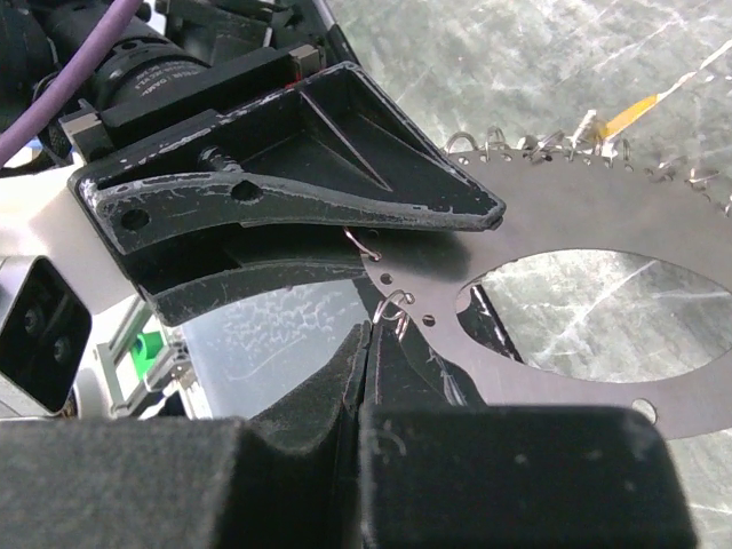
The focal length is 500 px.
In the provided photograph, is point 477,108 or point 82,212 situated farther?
point 477,108

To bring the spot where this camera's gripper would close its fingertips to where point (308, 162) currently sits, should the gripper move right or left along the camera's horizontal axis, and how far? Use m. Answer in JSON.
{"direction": "left", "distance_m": 0.022}

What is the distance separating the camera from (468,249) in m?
0.18

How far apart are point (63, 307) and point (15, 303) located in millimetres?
24

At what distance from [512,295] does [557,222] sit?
176 mm

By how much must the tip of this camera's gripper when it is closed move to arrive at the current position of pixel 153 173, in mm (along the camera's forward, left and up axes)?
(1, 66, 48)

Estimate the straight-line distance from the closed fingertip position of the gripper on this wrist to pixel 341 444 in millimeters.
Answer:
108

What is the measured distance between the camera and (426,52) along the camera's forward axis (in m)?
0.40

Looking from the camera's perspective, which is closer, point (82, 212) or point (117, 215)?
point (117, 215)

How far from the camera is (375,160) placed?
0.17 metres

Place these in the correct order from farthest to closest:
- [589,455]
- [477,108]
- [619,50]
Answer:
1. [477,108]
2. [619,50]
3. [589,455]

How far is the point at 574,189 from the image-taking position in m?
0.20

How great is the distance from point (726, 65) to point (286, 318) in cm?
45.3

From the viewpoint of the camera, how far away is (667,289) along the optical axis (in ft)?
0.94

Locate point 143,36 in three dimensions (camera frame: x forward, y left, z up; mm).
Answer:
(203, 89, 96)

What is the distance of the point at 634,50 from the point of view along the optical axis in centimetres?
28.7

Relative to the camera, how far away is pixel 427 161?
0.17 meters

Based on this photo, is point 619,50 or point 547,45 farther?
point 547,45

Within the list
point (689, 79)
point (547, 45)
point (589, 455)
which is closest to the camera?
point (589, 455)

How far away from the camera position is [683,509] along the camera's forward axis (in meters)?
0.03

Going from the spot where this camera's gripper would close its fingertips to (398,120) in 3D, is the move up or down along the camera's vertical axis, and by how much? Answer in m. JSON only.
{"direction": "up", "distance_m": 0.072}

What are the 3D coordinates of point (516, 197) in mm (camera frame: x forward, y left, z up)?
(188, -58, 30)

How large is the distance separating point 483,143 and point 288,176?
9.25 inches

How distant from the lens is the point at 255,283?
0.612 feet

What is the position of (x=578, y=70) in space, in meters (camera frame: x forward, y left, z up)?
(0.312, -0.138, 0.132)

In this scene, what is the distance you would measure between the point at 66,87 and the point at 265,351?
17.95 inches

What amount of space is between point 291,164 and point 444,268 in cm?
6.4
